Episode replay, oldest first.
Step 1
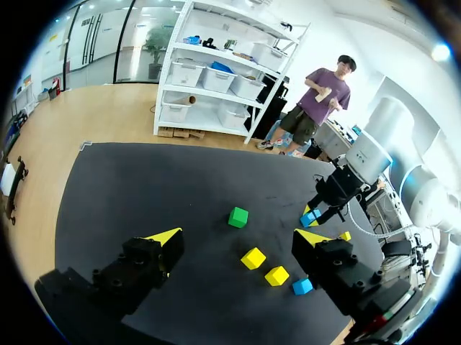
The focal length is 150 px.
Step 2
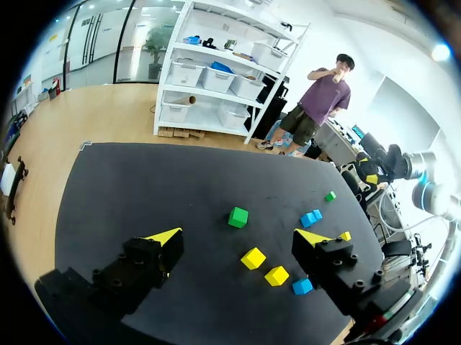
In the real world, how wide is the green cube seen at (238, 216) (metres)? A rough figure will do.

0.04 m

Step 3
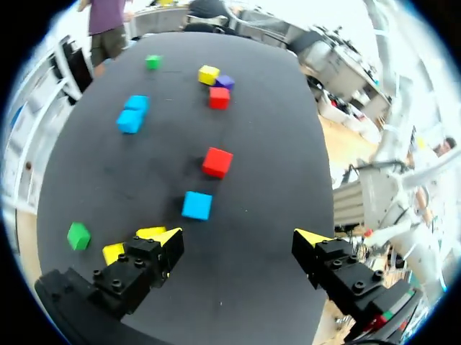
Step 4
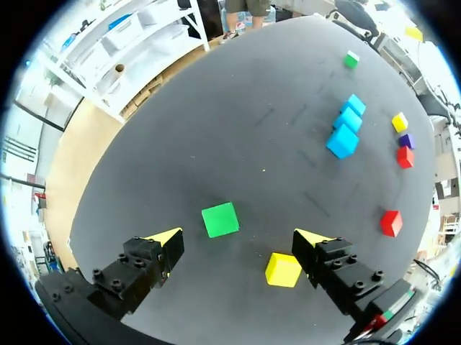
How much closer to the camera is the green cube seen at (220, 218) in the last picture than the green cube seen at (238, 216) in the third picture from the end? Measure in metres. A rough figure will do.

0.15 m

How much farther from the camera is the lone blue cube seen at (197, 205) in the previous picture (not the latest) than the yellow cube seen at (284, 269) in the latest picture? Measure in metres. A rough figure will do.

0.04 m

